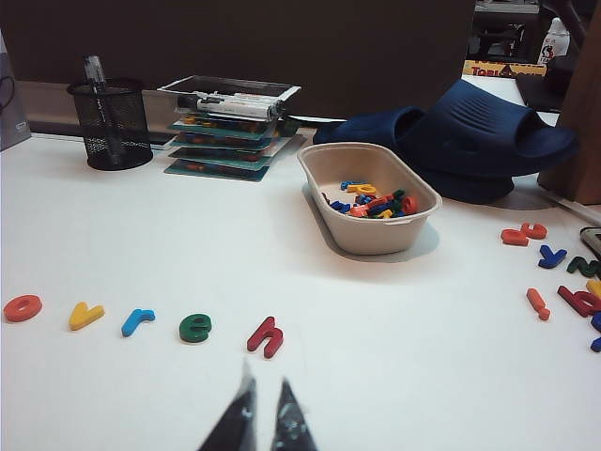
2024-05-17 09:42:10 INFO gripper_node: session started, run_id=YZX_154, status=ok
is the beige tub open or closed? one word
Open
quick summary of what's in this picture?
A white table with colorful plastic letters laid out on it, a beige tub holding more letters, a pen holder, a stack of trays and dark blue clogs.
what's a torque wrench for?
It tightens a bolt or nut to a specific torque.
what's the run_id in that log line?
YZX_154
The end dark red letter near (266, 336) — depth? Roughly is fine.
That's 31cm.
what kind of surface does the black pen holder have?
Wire mesh
